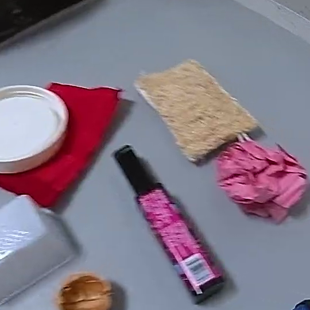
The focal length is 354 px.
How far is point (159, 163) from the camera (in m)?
0.276
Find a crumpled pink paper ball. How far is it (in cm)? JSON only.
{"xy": [263, 179], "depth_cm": 22.8}
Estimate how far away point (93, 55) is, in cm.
36.2
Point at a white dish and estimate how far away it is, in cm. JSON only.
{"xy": [13, 130], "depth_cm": 28.9}
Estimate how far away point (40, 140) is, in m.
0.283
